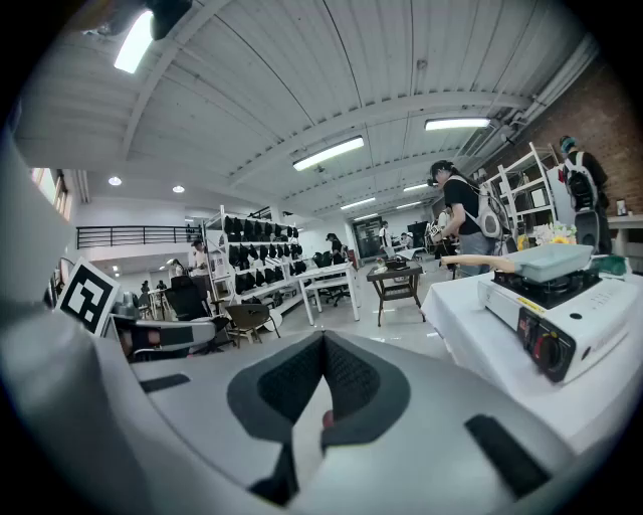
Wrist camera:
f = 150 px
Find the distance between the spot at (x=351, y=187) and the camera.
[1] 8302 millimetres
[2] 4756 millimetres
2
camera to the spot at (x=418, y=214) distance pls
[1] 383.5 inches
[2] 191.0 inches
2
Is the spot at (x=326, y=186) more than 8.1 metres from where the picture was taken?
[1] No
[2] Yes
1
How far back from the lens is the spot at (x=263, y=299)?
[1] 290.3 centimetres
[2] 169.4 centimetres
1
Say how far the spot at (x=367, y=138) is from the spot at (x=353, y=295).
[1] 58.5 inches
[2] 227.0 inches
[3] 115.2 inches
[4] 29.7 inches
3
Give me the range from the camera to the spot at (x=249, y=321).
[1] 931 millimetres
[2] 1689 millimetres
2
